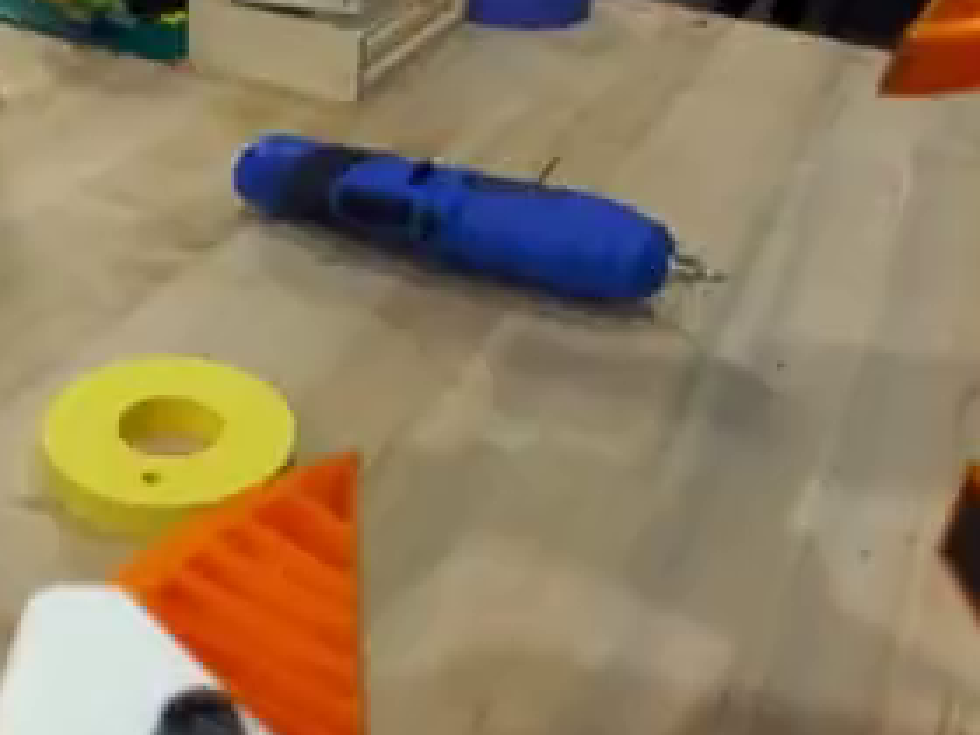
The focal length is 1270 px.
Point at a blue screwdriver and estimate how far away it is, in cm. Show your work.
Location: (561, 243)
Endpoints: (240, 161), (712, 279)
Span in the image = sqrt((712 - 240)^2 + (279 - 161)^2) = 487 px
Actual span ≈ 22.8 cm
Distance from the camera = focal length * actual span / span in the image = 1270 * 22.8 / 487 = 59.5 cm
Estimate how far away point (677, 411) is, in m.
0.504
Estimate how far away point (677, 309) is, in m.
0.569
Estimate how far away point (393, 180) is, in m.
0.577
